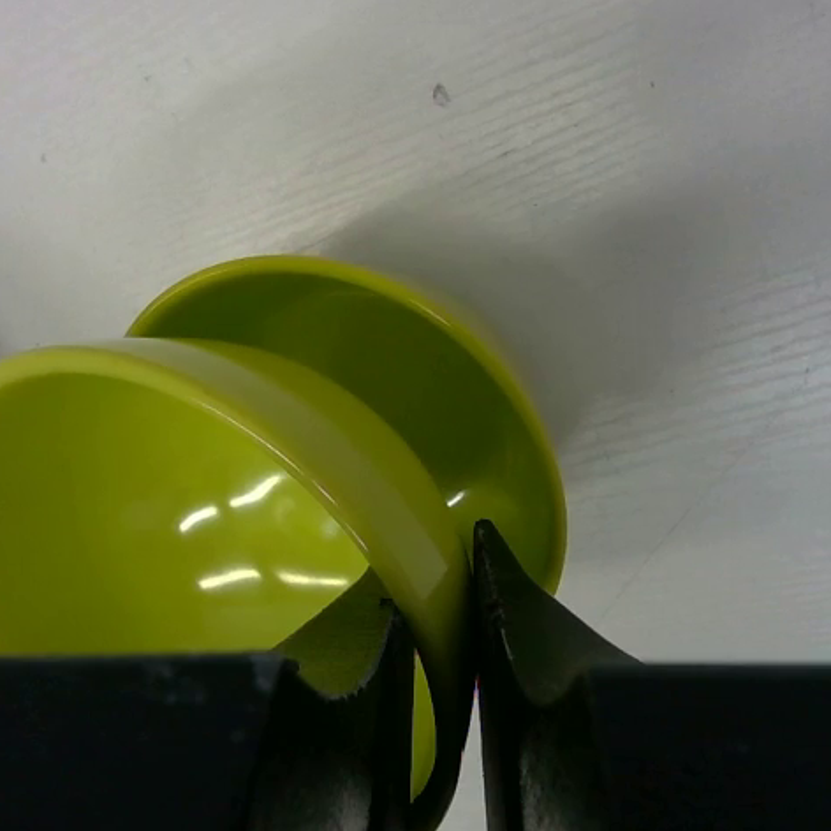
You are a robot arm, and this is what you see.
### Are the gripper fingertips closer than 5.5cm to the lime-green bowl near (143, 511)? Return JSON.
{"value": false}

